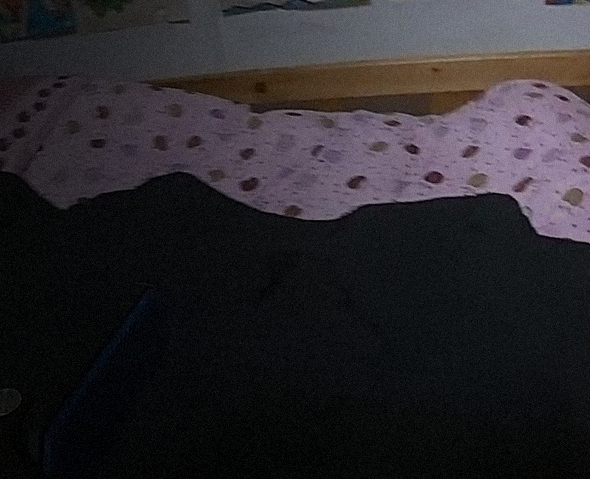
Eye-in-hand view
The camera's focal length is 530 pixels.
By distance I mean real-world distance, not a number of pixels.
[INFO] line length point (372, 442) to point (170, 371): 8.8 centimeters
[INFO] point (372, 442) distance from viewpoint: 18.8 centimeters
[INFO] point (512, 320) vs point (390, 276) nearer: Point (512, 320)
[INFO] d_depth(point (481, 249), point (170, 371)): 4.8 centimeters
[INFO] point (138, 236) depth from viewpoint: 29.9 centimeters
